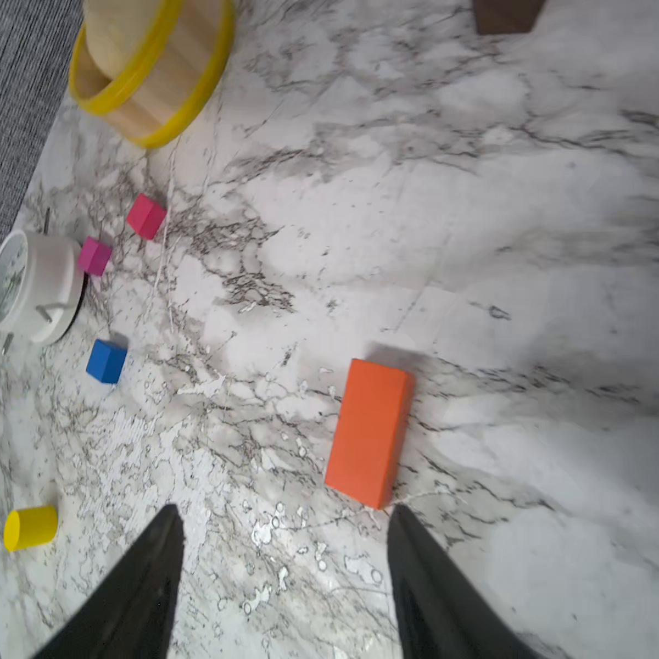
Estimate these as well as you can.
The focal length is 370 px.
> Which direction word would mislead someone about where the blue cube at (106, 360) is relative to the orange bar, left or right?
Right.
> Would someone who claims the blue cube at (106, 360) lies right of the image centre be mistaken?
Yes.
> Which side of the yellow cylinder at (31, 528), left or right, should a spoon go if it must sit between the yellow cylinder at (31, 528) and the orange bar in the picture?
Right.
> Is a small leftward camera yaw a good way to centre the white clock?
Yes.
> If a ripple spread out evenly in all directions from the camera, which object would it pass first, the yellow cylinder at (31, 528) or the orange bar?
The orange bar.
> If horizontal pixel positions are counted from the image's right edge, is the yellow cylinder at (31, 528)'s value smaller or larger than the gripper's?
Larger.
